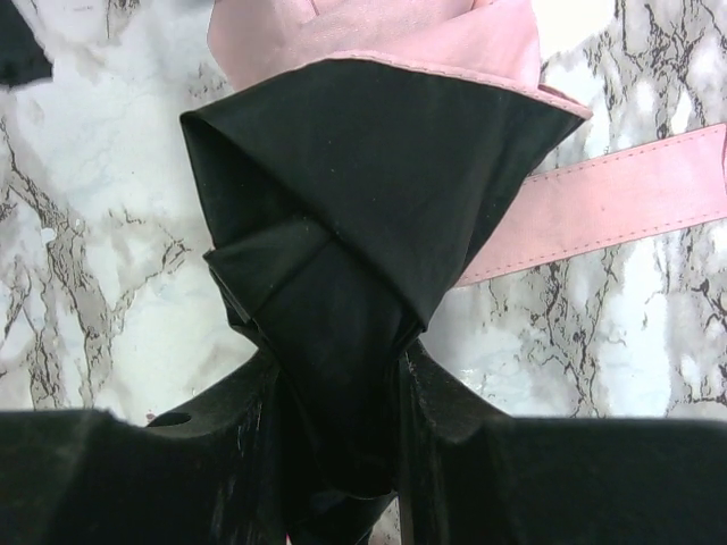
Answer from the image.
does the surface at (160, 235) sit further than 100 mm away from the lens yes
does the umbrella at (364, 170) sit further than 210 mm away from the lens no
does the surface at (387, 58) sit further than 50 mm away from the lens yes
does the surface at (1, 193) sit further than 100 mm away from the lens yes
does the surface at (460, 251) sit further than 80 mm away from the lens yes
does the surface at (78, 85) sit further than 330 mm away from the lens no
